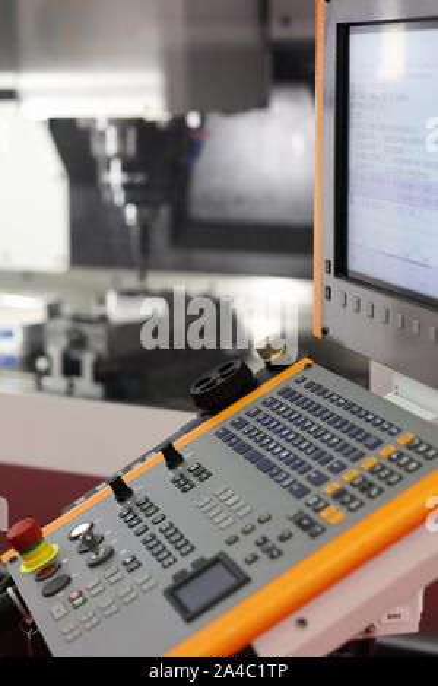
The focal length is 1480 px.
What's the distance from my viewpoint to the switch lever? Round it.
5 ft or so.

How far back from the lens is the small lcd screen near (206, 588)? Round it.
I'd estimate 5 ft.

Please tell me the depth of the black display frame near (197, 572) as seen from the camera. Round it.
Estimated at 5 ft.

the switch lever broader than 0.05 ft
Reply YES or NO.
YES

